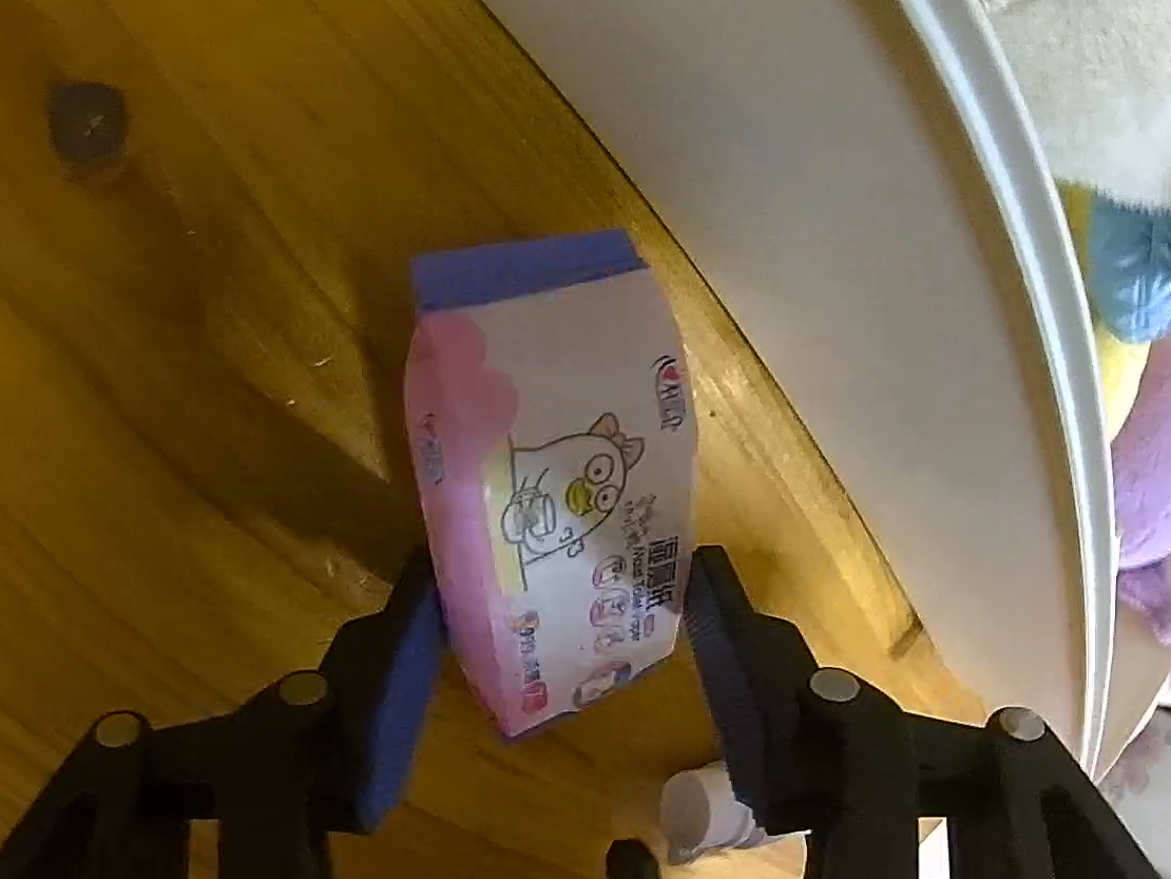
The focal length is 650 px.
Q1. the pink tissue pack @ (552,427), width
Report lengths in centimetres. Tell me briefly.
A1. Around 4.5 cm across.

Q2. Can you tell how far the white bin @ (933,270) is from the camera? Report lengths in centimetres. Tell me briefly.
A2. It's roughly 9.1 cm from the lens.

